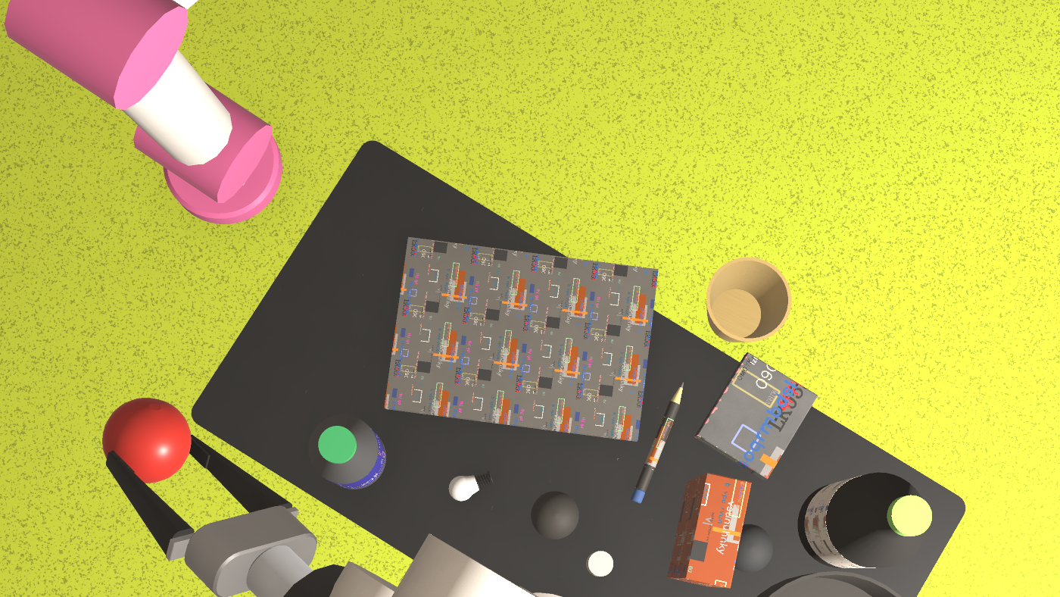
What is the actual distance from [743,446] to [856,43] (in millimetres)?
398

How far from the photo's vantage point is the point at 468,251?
5.516ft

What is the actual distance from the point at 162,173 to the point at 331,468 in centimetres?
36.0

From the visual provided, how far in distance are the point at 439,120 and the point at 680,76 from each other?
9.01 inches

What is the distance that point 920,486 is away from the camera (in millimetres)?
1669

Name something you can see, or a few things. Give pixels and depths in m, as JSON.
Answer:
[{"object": "ball", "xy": [753, 549], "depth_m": 1.616}, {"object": "pen", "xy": [657, 447], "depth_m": 1.661}]

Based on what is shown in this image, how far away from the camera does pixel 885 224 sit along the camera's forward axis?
170.6 centimetres

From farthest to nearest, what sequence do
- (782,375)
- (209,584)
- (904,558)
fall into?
(782,375) > (904,558) > (209,584)

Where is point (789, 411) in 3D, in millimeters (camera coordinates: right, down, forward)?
(232, 101, 1651)

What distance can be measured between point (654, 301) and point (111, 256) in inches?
19.65

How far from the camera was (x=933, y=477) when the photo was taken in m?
1.673

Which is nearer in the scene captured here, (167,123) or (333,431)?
(167,123)

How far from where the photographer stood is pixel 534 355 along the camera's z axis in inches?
65.66

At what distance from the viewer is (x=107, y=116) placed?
171.3cm

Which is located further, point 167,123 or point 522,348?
point 522,348

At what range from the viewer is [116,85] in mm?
1178

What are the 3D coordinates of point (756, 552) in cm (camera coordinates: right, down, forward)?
(19.8, 22.3, 161.6)

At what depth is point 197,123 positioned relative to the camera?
1.432m
